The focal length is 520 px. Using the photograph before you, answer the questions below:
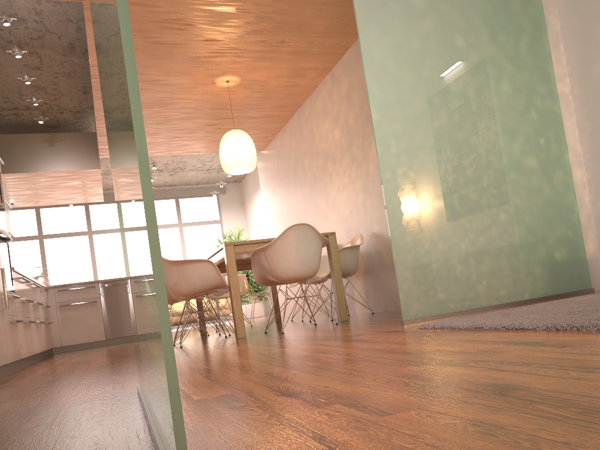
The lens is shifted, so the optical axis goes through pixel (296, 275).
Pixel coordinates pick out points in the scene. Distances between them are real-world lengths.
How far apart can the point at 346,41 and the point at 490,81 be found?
7.10ft

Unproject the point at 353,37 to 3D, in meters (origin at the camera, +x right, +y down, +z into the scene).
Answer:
(0.58, -2.40, 5.24)

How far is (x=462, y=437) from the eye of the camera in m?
0.80

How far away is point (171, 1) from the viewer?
13.8 feet

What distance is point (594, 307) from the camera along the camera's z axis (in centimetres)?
237

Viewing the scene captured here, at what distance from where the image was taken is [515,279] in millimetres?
3500

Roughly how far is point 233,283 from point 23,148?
16.4ft

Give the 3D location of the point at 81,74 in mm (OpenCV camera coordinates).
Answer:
(-2659, -2487, 6414)

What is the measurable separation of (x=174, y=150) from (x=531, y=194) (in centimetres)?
573

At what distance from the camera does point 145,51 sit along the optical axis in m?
4.91

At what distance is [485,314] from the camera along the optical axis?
9.36ft

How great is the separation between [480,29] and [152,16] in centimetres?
265

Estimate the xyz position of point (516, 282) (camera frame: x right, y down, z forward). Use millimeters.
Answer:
(1491, 47, 3500)

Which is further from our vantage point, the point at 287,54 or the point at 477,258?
the point at 287,54

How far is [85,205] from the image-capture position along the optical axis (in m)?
11.8

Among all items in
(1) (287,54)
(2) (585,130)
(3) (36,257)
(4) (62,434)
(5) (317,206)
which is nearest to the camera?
(4) (62,434)

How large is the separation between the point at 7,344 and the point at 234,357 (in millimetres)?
2257

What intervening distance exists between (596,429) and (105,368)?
3003mm

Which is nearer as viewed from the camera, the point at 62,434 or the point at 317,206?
the point at 62,434

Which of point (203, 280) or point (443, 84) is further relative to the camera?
point (203, 280)

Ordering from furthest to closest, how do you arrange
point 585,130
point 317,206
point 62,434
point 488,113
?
point 317,206
point 585,130
point 488,113
point 62,434

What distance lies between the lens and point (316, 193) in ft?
22.2

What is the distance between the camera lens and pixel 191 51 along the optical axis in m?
5.04
